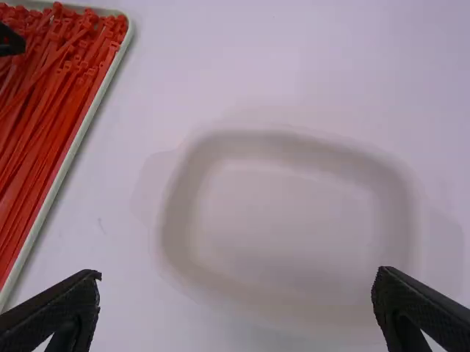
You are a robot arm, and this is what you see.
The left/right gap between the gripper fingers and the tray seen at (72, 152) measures 167 mm left.
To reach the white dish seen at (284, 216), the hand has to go right.
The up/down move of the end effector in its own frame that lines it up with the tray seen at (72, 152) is 28 mm down.
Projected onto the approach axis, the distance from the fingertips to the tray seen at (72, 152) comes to 201 mm.
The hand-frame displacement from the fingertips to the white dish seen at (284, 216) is 40 mm right, 64 mm down and 139 mm forward.
